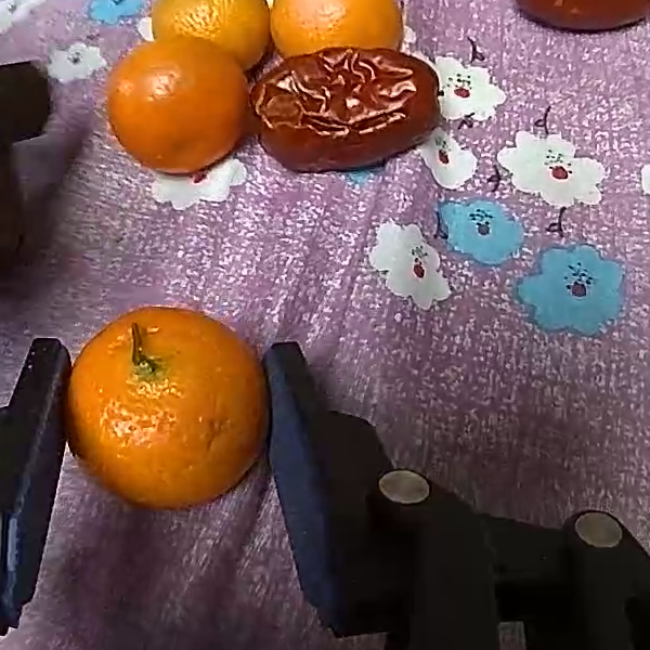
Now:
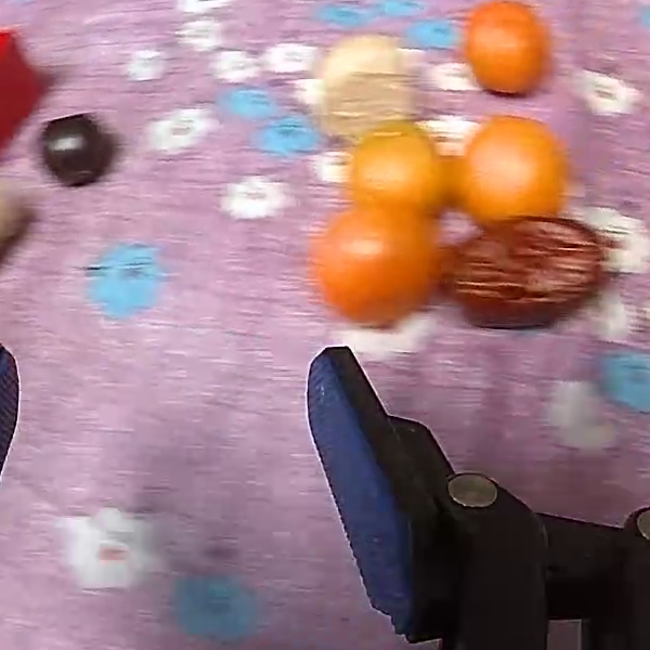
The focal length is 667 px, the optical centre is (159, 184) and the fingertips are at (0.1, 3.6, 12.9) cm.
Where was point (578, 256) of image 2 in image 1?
[395, 83]
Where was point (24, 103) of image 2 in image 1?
out of view
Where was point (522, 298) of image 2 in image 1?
[330, 129]
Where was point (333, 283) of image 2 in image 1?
[125, 124]
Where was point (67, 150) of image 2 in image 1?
out of view
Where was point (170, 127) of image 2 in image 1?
[6, 6]
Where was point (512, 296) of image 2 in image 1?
[317, 126]
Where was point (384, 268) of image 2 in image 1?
[178, 106]
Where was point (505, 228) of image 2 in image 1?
[313, 59]
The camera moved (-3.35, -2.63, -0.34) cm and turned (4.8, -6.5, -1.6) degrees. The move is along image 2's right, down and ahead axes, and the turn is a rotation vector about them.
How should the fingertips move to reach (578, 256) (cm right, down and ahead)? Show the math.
Same point in image 1: (395, 83)
Lens distortion: too large to triangulate
Depth by eye ≈ 13.9 cm
Right of the camera ≈ 10.2 cm
Down from the camera ≈ 1.8 cm
From the fingertips = (right, down, depth) − fingertips = (10.2, 1.8, 13.9) − (0.1, 3.6, 12.9) = (10.1, -1.8, 1.0) cm
Between the fingers? no
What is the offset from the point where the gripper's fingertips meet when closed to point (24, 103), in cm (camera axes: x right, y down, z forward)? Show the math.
Same point in image 1: out of view, so can't triangulate
Depth by eye ≈ 29.1 cm
Right of the camera = (x − centre x) × depth / focal length = (24 − 159) × 29.1 / 667 = -5.9 cm
Down from the camera = (y − centre y) × depth / focal length = (103 − 184) × 29.1 / 667 = -3.5 cm
From the fingertips = (right, down, depth) − fingertips = (-5.9, -3.5, 29.1) − (0.1, 3.6, 12.9) = (-6.0, -7.1, 16.2) cm
Between the fingers? no
